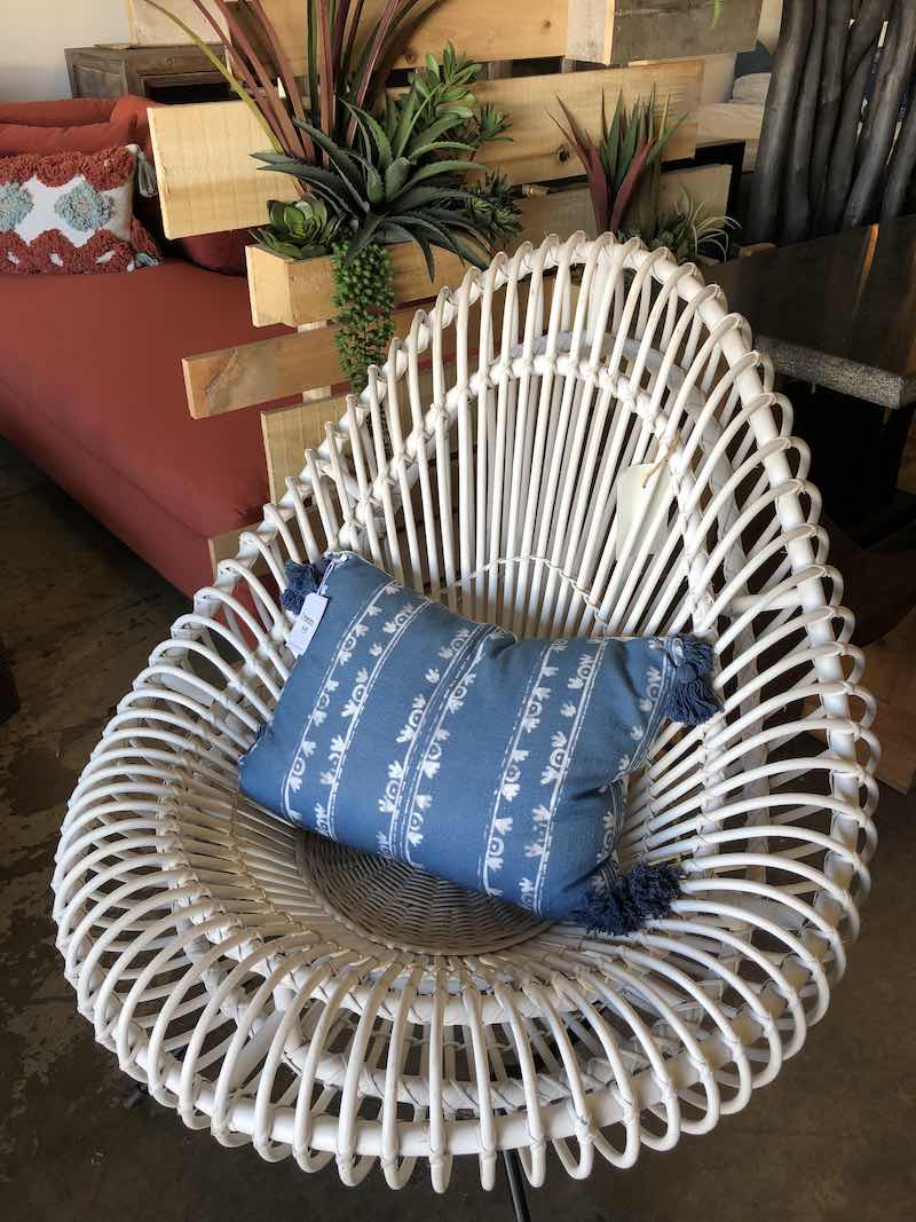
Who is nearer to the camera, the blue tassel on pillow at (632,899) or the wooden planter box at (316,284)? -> the blue tassel on pillow
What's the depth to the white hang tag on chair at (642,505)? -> 166 centimetres
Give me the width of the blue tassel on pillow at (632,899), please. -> 5 centimetres
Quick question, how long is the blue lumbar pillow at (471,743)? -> 45 centimetres
